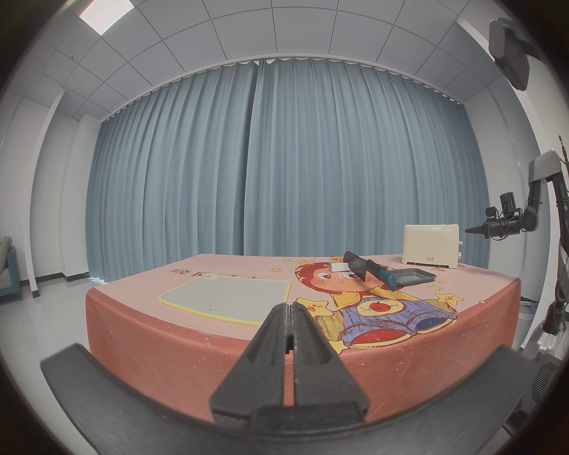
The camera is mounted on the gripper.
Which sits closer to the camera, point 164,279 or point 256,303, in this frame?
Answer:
Point 256,303.
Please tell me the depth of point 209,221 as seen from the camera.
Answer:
1.260 m.
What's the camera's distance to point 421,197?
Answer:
1.104 m.
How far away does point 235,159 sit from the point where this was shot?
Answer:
1.229 m.
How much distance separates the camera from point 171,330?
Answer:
0.165 m.
